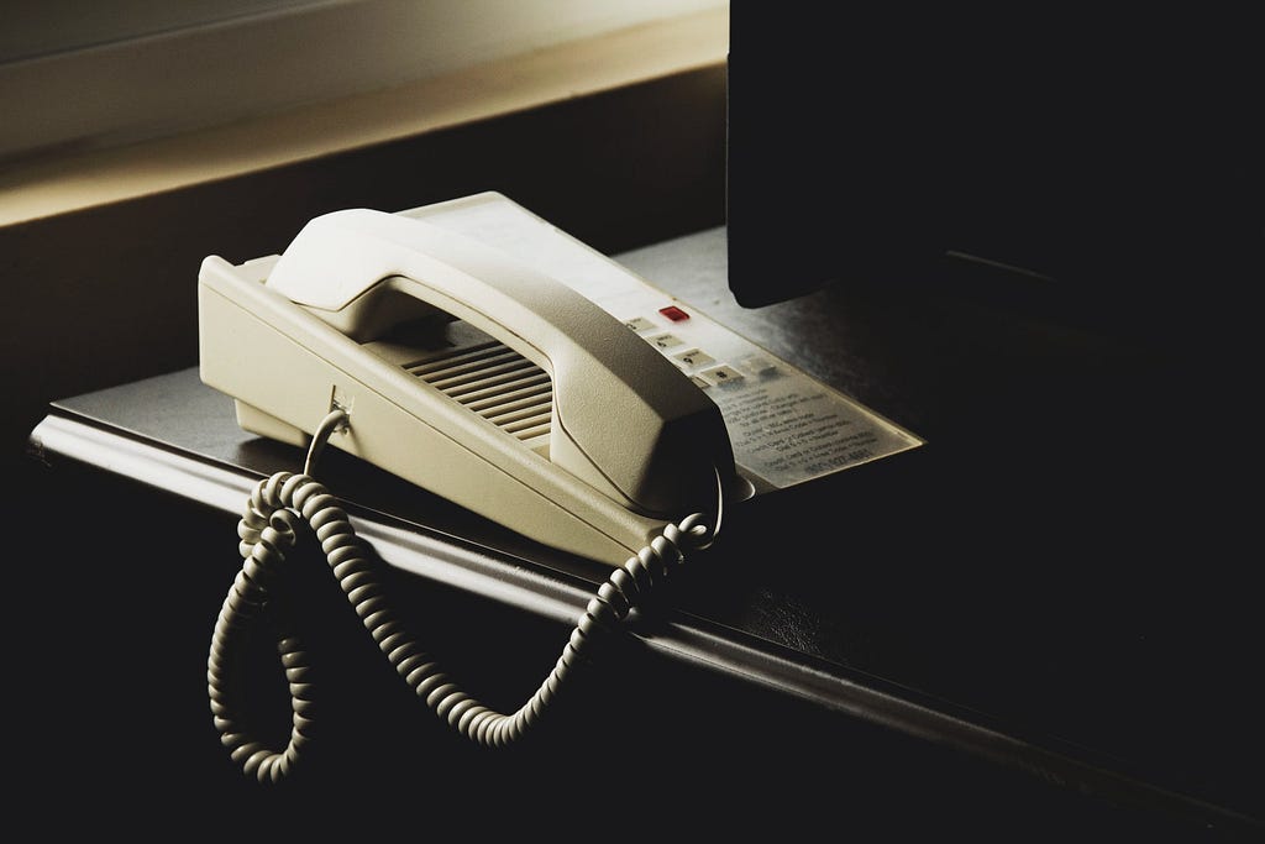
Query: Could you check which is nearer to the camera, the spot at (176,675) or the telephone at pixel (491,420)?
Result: The telephone at pixel (491,420)
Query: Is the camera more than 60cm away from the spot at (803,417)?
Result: Yes
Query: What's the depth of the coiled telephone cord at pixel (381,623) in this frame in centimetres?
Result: 78.2cm
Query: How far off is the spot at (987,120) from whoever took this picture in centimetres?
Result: 87.2cm
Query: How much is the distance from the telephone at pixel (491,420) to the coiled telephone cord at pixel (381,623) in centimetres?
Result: 8.3cm
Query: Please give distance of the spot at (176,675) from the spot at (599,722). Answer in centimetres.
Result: 31.5cm
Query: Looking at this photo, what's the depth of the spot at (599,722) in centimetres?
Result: 75.2cm
